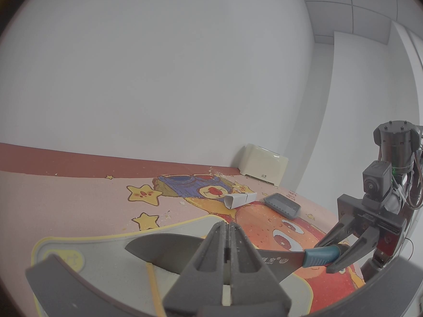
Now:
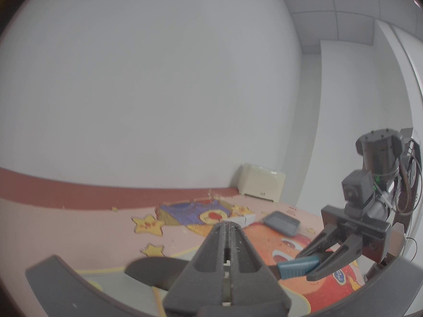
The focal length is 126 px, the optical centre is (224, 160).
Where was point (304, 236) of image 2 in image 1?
[304, 220]
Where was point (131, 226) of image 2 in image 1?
[126, 194]
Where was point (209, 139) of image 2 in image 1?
[213, 113]
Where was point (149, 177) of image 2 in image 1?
[148, 148]
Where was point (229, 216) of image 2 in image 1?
[229, 192]
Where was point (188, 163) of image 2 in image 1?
[190, 136]
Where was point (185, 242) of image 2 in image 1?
[182, 214]
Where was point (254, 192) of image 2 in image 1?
[256, 173]
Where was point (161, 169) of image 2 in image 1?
[162, 140]
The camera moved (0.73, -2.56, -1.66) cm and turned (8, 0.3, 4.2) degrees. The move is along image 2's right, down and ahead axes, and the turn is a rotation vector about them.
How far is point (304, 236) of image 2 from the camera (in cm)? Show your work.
In image 1: (304, 220)
Lens distortion: too large to triangulate
Depth by eye ≈ 29.7 cm
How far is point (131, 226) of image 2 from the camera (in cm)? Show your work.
In image 1: (126, 194)
Lens distortion: too large to triangulate
Depth by eye ≈ 17.3 cm
